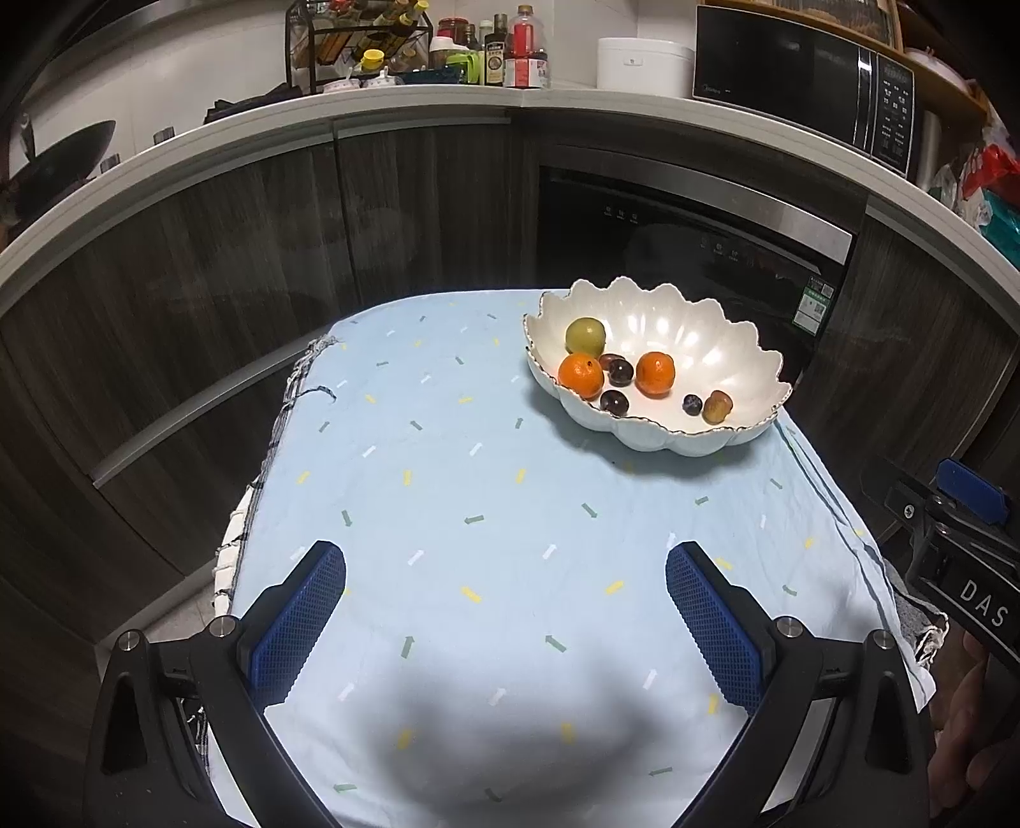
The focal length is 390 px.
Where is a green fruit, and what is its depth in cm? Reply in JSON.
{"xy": [585, 336], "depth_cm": 41.0}
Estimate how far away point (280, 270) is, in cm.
48.9
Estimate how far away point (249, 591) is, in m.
0.233
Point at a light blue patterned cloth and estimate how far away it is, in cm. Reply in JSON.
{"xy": [447, 478], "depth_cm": 32.5}
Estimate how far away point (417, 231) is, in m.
0.619
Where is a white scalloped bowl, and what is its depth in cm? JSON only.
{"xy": [714, 357], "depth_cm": 42.0}
